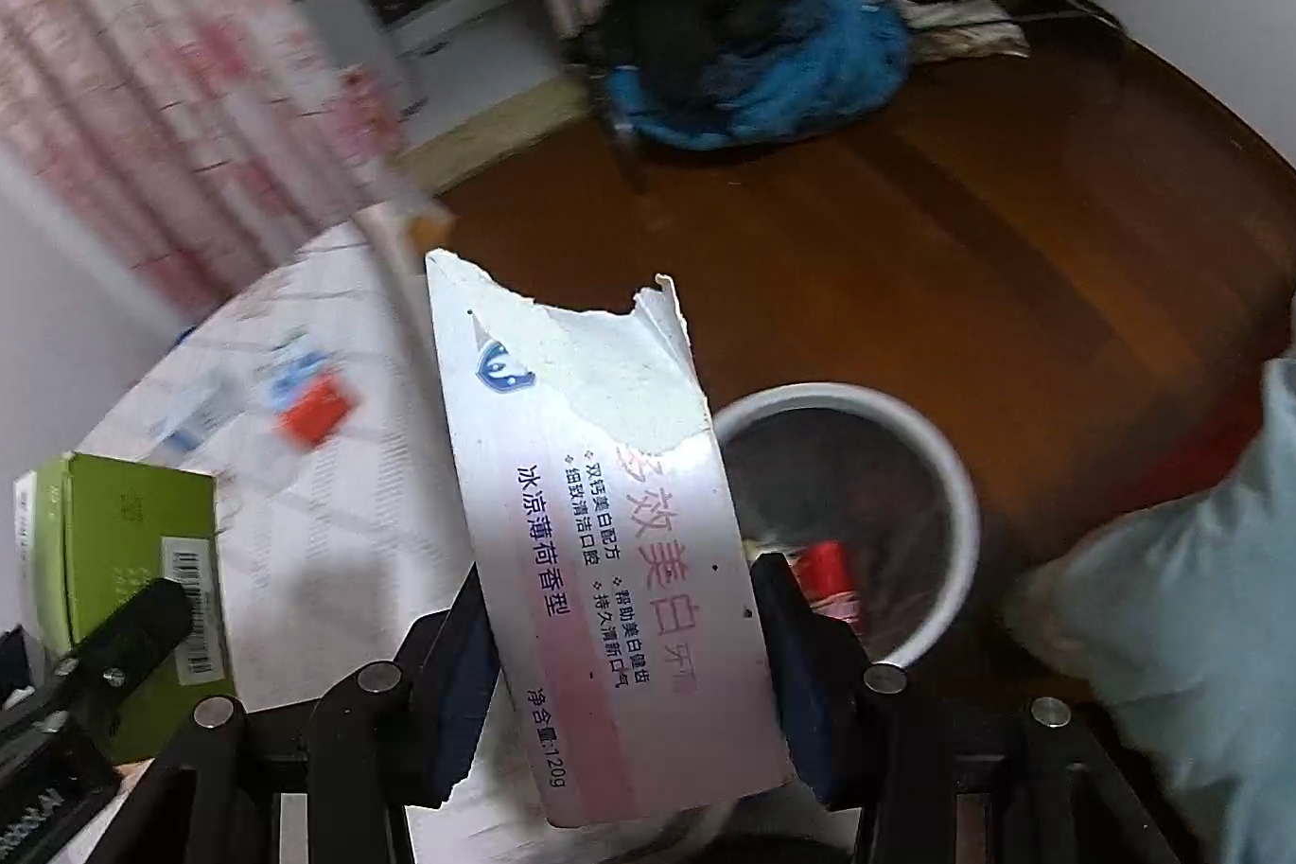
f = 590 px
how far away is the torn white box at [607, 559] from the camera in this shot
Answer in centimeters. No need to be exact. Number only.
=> 10
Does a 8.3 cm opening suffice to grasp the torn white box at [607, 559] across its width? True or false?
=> True
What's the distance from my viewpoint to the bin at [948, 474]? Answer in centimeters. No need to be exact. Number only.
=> 39
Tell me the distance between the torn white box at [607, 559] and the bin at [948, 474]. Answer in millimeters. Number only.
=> 380
